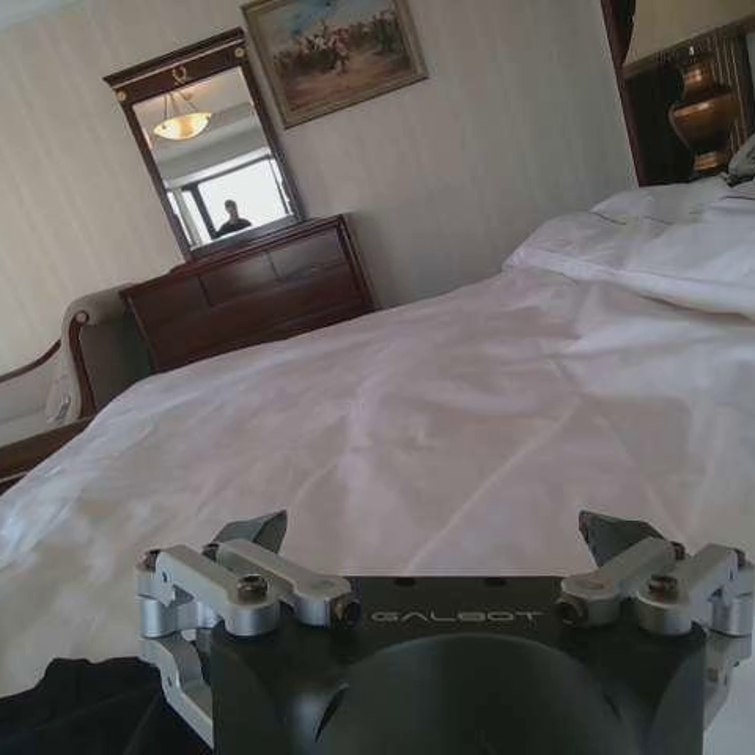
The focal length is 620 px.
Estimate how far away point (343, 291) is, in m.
2.99
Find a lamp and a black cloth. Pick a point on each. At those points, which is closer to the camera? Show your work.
Lamp: at (180, 126), depth ≈ 318.5 cm
Black cloth: at (88, 708), depth ≈ 38.8 cm
Compare the depths: 38.8 < 318.5
Closer: black cloth
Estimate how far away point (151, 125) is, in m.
3.18
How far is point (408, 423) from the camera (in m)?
0.68
